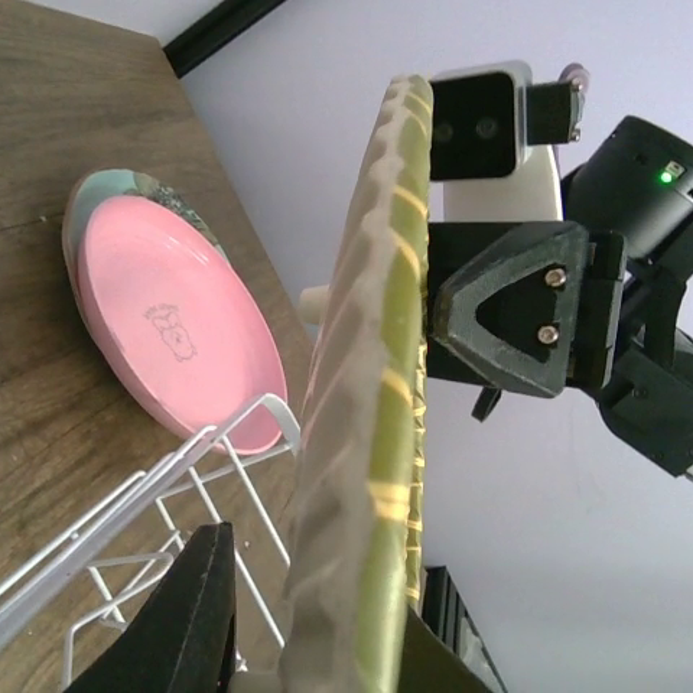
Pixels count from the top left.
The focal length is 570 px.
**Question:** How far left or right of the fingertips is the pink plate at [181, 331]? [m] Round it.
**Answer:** Left: 0.07 m

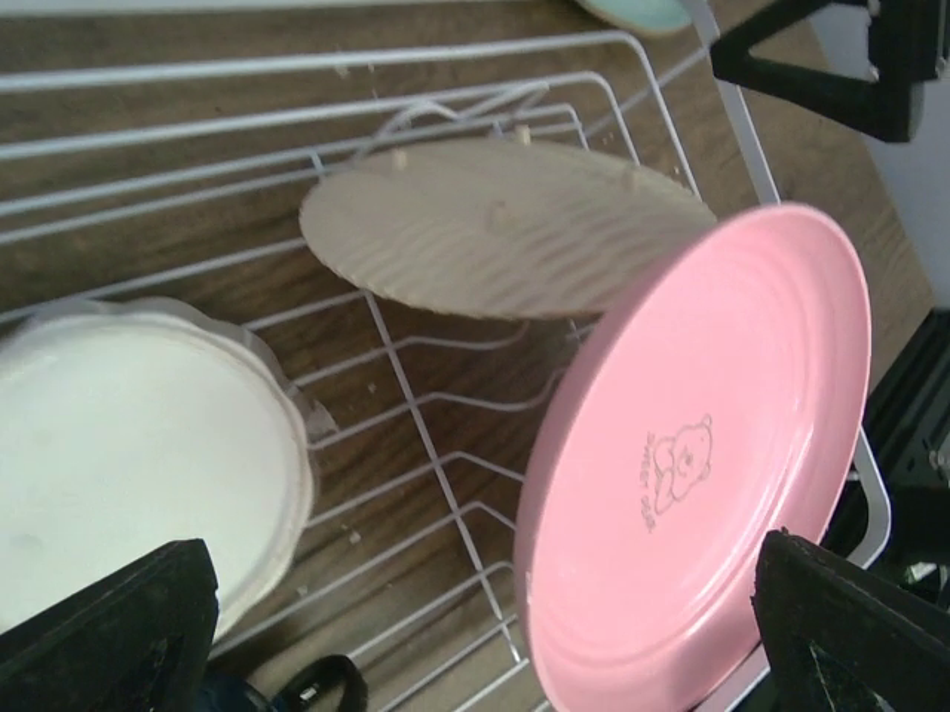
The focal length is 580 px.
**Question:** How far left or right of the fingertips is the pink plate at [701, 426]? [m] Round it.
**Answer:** Right: 0.09 m

